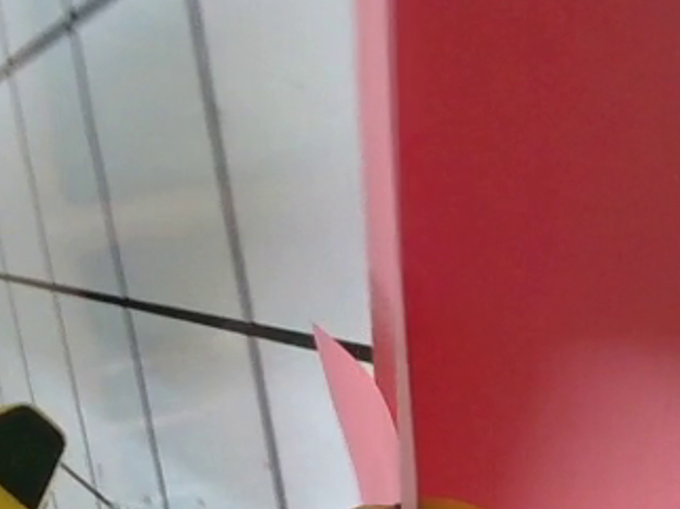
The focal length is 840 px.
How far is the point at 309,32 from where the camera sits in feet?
0.559

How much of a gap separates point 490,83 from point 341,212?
0.064 metres

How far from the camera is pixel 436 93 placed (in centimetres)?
12.2

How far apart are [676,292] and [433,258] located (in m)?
0.038

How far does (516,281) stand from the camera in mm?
122

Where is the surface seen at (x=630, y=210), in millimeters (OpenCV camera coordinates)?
(38, -6, 106)

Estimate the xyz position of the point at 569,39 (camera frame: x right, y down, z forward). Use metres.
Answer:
(0.030, -0.028, 0.105)

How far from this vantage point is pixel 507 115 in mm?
115

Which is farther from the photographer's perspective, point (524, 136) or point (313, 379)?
point (313, 379)

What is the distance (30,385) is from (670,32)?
455mm

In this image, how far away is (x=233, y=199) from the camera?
0.216 m

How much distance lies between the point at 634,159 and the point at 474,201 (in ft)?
0.085

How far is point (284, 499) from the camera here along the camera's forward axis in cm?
22.8

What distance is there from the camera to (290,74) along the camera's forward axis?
0.588ft

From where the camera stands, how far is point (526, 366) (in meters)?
0.125

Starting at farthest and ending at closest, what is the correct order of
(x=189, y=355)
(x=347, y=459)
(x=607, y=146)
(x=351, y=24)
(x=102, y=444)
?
(x=102, y=444) > (x=189, y=355) > (x=347, y=459) > (x=351, y=24) > (x=607, y=146)

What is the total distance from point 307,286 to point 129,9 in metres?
0.111

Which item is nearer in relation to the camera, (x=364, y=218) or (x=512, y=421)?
(x=512, y=421)

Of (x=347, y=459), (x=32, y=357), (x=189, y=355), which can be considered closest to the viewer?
(x=347, y=459)

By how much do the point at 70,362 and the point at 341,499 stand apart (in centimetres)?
22.9

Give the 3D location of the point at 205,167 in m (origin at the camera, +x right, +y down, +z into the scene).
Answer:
(-0.035, -0.023, 0.225)

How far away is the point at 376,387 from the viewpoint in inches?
6.90

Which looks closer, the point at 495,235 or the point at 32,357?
the point at 495,235
